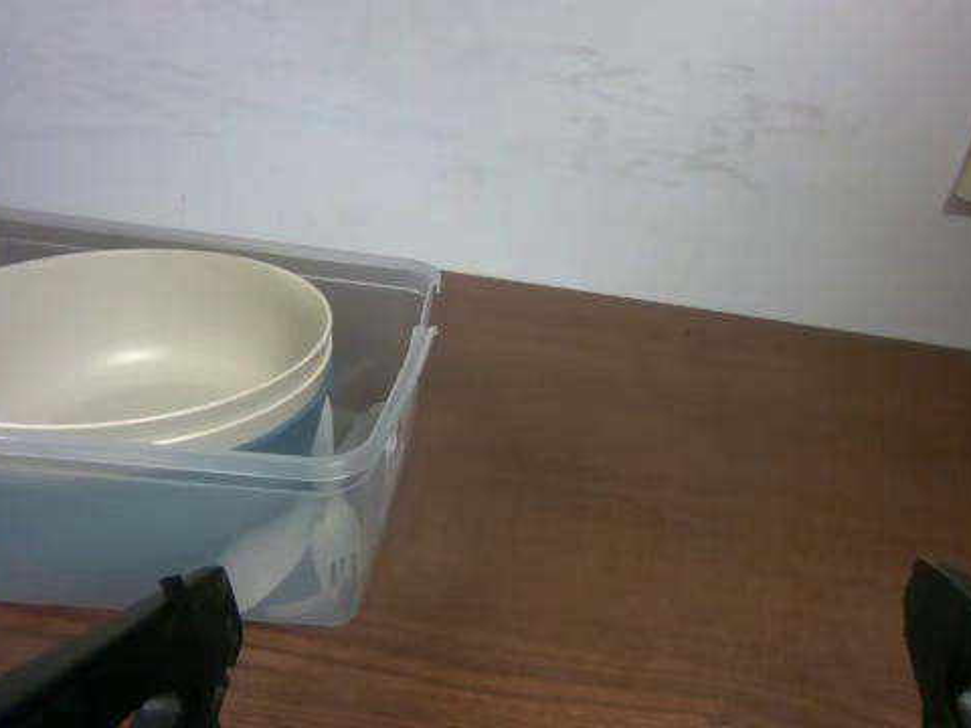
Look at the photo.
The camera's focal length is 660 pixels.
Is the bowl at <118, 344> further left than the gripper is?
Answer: Yes
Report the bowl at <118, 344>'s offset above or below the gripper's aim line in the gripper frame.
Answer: The up/down move of the end effector in its own frame that lines it up with the bowl at <118, 344> is 66 mm down.
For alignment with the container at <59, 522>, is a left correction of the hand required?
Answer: Yes
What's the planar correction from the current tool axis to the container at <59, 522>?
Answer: Shift 177 mm to the left and 77 mm down.
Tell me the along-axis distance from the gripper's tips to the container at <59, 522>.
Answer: I'd say 114 mm.
